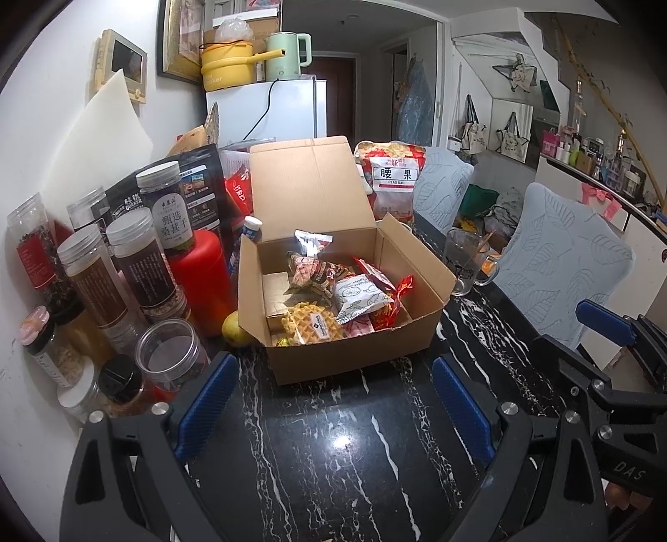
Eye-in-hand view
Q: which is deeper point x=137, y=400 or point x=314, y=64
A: Point x=314, y=64
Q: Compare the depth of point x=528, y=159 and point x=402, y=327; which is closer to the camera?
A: Point x=402, y=327
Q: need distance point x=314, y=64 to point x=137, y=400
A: About 4.16 meters
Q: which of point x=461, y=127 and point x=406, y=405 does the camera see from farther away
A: Point x=461, y=127
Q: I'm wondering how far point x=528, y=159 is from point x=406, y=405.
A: About 2.84 meters
